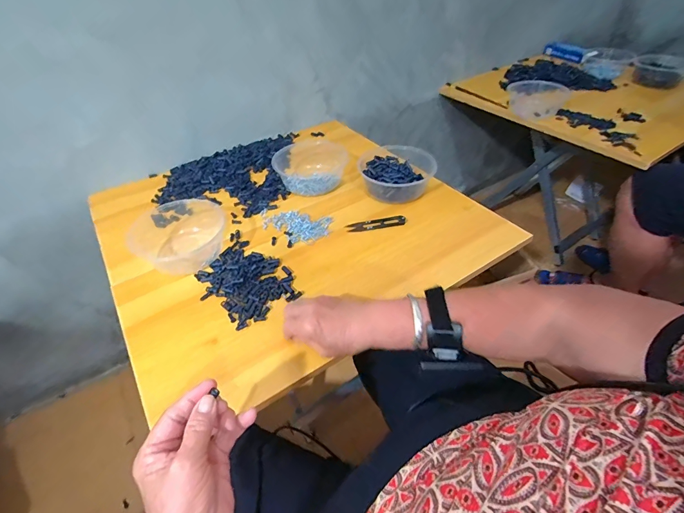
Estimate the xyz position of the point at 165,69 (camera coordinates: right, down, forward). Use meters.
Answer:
(-0.328, -0.348, 0.675)

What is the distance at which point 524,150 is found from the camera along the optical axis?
1.268 m

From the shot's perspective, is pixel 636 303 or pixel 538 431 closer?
pixel 538 431

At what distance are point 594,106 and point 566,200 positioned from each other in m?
0.500

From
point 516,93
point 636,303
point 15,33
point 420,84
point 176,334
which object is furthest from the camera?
point 420,84

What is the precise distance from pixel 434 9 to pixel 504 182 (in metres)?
0.729

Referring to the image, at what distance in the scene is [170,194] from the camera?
0.684m

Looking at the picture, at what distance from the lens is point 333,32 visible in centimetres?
79.1

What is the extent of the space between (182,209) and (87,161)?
245mm

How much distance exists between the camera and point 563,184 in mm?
1229

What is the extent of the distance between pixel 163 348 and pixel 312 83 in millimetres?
649

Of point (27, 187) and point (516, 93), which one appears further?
point (516, 93)

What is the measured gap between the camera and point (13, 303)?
0.746 meters

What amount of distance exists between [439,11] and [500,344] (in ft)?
2.832

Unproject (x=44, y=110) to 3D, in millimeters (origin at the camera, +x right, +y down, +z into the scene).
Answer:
(-518, -254, 629)

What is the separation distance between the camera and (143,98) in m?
0.678

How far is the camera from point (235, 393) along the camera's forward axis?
411 mm

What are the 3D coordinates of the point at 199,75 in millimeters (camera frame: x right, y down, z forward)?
(-279, -355, 711)

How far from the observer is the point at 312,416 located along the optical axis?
82.5cm

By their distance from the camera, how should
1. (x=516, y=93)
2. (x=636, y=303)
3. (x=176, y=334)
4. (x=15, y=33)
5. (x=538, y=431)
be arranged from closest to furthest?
(x=538, y=431)
(x=636, y=303)
(x=176, y=334)
(x=15, y=33)
(x=516, y=93)

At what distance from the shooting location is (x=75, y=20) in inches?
22.32

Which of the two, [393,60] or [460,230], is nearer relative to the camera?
[460,230]

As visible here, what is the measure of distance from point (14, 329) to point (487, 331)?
0.927 m
